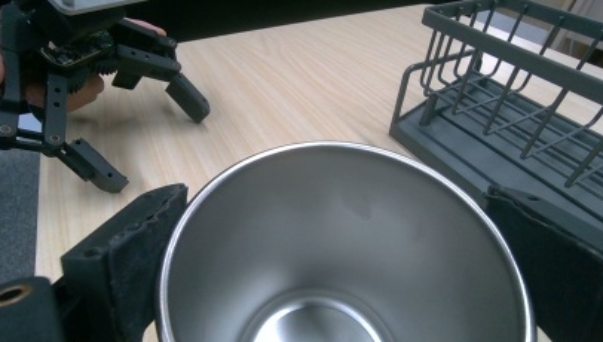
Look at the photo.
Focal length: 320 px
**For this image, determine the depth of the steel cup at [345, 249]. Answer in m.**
around 0.101 m

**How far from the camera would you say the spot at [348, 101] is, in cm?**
around 32.4 cm

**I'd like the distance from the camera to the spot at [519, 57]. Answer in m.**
around 0.175 m

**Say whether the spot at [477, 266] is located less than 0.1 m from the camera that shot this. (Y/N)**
Y

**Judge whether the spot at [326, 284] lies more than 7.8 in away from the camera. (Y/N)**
N

